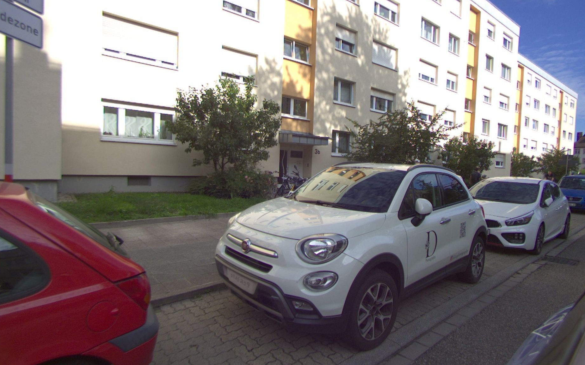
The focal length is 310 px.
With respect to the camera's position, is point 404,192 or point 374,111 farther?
point 374,111

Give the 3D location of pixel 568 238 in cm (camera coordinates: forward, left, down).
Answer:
(779, -678, 132)

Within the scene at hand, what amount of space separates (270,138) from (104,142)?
5.66 meters

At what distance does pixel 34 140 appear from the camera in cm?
750

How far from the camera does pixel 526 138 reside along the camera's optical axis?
4109 centimetres

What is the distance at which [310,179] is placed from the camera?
425 cm

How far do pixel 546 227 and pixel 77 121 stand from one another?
12.9 m

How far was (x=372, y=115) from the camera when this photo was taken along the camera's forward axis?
1865 centimetres

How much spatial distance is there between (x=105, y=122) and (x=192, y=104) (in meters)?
3.82

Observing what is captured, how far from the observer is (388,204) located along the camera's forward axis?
314 cm

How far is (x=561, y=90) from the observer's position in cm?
4910

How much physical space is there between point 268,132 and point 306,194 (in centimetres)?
797

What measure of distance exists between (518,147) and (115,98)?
135ft

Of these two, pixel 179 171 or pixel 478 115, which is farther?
pixel 478 115

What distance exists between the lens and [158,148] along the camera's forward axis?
1159cm

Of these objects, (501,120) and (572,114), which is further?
(572,114)

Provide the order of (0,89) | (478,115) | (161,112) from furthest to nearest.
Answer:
(478,115)
(161,112)
(0,89)

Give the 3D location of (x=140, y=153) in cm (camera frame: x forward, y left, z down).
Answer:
(1123, 546, -99)

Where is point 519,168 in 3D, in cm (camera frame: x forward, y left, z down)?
(3526, -2540, -156)

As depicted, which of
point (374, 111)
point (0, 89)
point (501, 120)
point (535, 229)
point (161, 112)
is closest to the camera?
point (535, 229)

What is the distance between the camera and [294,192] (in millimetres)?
4088

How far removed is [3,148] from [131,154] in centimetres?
399

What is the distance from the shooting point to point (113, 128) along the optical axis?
11138mm
